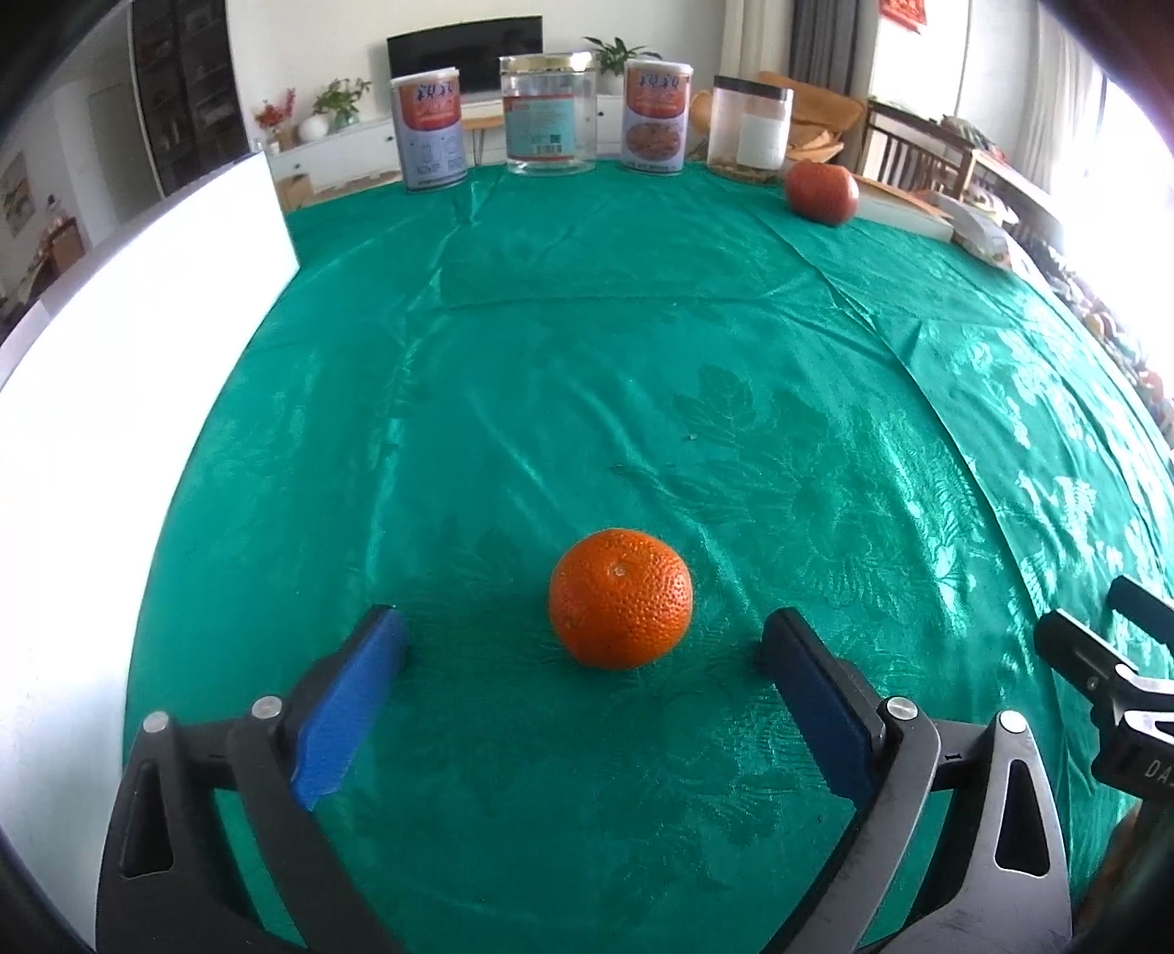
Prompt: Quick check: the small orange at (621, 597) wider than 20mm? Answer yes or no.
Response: yes

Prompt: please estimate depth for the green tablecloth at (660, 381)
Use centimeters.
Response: approximately 17cm

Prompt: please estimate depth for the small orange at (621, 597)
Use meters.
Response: approximately 0.09m

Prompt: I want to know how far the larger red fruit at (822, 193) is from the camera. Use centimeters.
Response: approximately 28cm

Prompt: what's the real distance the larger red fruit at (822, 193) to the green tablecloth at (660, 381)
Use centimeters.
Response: approximately 28cm

